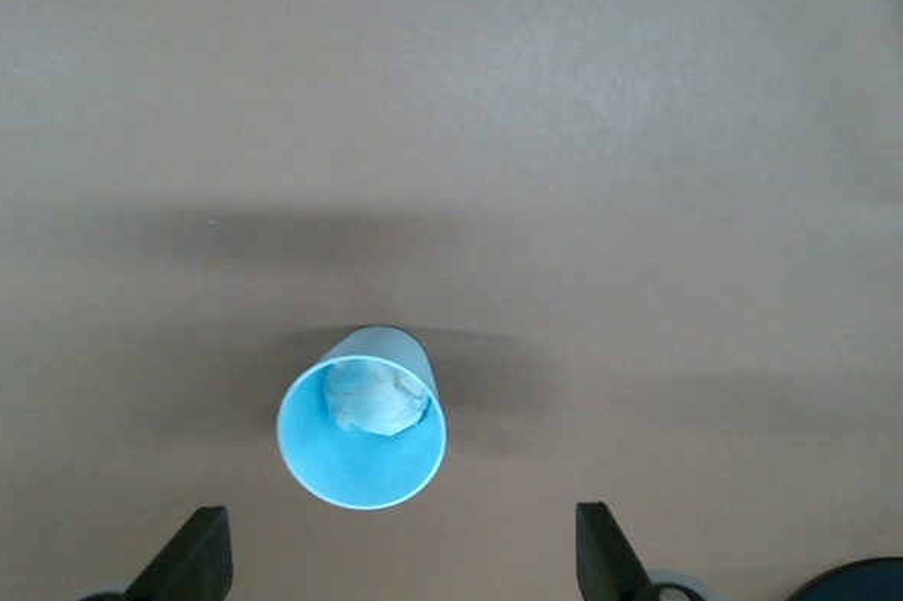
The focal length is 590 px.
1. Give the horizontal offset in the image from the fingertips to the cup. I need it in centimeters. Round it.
Left: 3 cm.
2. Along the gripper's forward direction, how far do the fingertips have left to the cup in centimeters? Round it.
13 cm.
